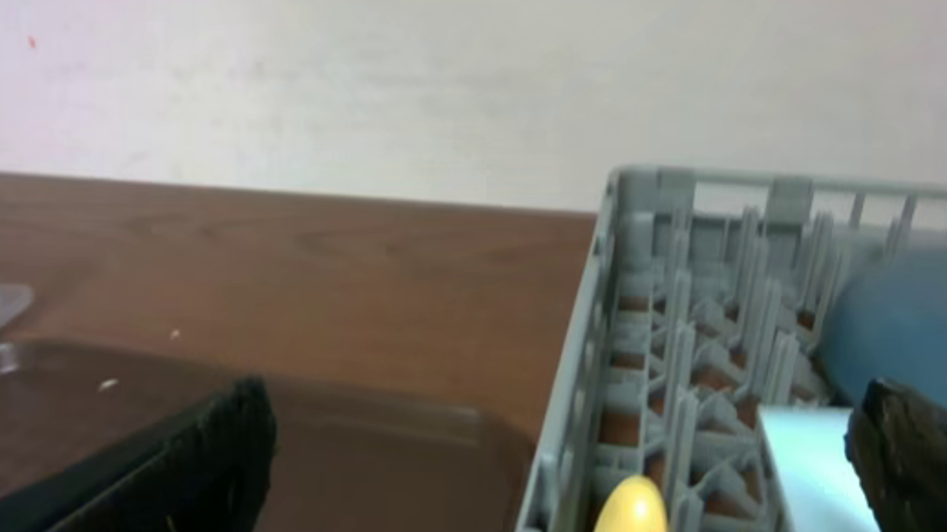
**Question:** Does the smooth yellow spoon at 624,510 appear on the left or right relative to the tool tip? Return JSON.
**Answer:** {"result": "right"}

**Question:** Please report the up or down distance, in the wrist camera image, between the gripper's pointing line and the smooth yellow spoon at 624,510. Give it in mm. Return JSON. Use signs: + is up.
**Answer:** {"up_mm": -160}

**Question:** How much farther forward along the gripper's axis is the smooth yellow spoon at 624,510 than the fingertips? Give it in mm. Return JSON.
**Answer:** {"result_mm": 114}

